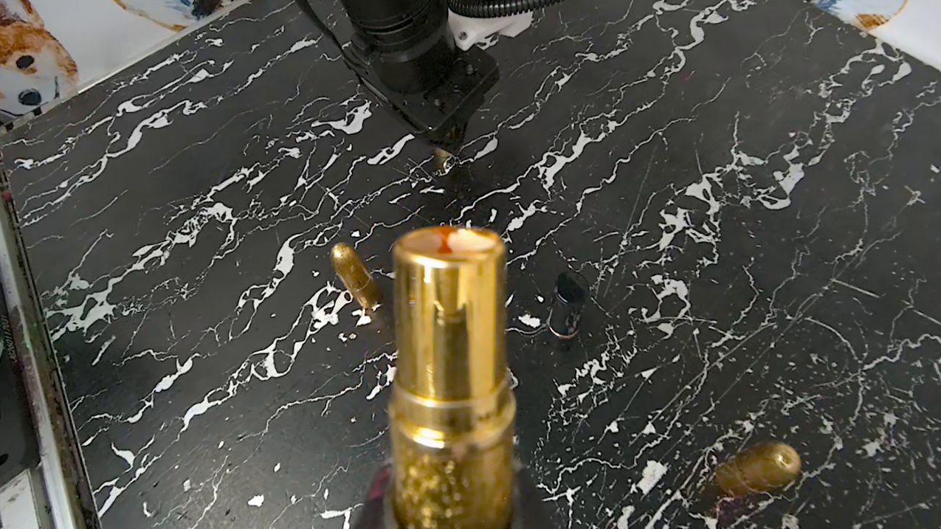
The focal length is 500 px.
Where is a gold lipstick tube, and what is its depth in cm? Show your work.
Position in the image: (450, 402)
Edges: (391, 435), (512, 435)
Span in pixels = 512 - 391 = 121 px
Physical span ~ 1.8 cm
Distance = focal length * physical span / span in pixels = 500 * 1.8 / 121 = 7.4 cm
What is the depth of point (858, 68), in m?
0.43
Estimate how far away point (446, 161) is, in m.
0.43
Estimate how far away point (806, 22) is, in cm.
46.7
